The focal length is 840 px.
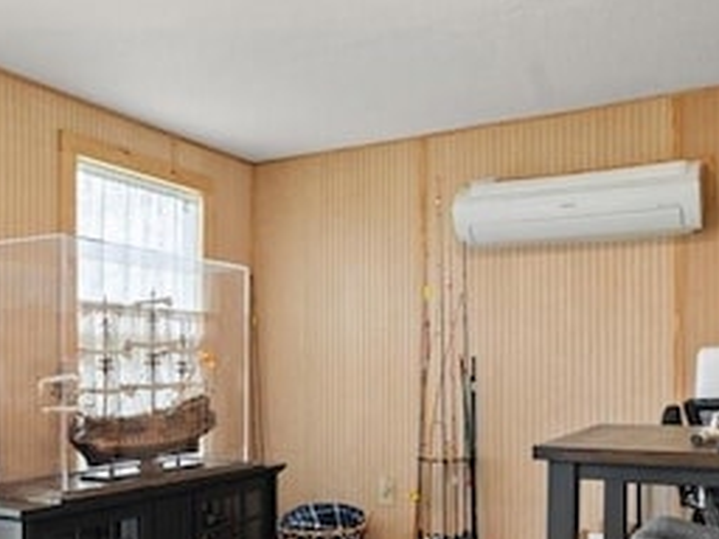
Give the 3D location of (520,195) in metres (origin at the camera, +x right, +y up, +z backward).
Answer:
(0.77, 0.34, -4.14)

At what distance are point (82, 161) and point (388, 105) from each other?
145cm

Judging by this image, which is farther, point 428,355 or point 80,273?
point 428,355

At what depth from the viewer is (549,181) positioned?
162 inches

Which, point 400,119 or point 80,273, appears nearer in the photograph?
point 80,273

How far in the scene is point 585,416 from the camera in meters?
4.08

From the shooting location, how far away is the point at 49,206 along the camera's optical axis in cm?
365

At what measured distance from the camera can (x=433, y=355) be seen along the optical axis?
176 inches

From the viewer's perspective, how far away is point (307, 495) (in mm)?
4727

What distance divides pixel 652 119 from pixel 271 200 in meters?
2.13

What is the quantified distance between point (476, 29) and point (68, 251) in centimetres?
176

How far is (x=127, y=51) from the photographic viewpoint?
11.0 ft

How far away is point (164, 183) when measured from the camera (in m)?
4.39

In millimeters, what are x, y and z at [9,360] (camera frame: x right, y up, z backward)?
(-1415, -372, -3303)

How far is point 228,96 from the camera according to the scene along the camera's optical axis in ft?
12.8

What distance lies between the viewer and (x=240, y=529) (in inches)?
149

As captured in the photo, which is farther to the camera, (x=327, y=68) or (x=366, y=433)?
(x=366, y=433)

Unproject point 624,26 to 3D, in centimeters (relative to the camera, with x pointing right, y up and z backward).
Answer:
(96, 87, -325)

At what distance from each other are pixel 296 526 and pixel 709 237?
2436mm

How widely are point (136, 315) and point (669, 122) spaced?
2.59 m

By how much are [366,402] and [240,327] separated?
0.86 meters
